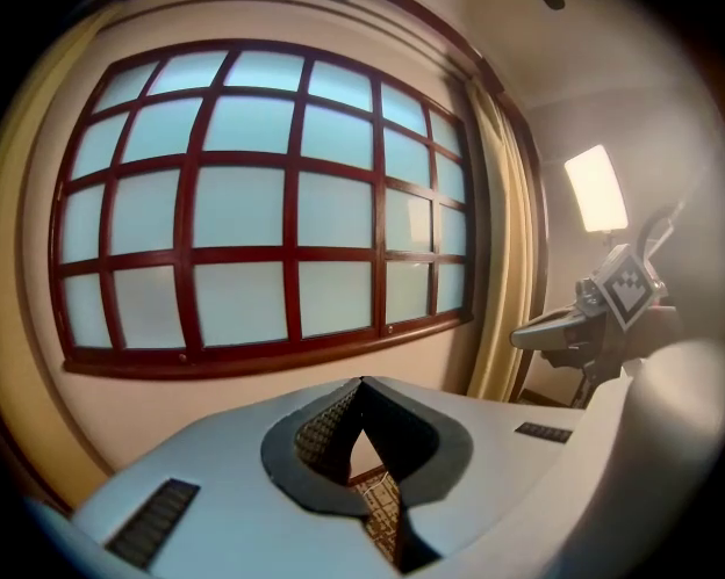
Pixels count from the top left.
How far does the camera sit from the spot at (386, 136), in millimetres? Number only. 519
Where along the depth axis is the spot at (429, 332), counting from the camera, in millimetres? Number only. 713
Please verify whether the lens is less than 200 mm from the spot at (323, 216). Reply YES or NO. NO
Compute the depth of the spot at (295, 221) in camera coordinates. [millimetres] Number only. 444
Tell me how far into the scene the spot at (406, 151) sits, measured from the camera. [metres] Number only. 0.565
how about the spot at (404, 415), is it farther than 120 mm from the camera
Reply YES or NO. NO
